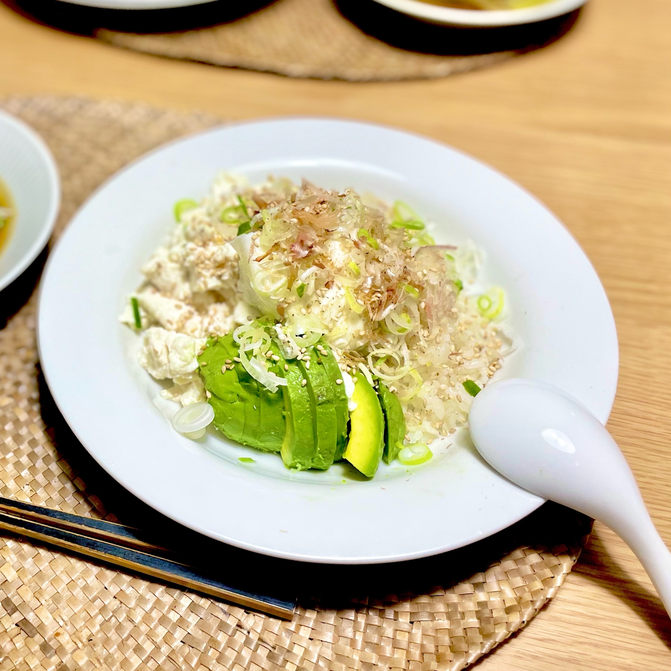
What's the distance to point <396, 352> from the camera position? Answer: I'd estimate 35.7 cm.
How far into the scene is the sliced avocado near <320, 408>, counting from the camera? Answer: Depth: 33.8 cm.
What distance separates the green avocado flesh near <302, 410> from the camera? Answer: 33.9 cm.
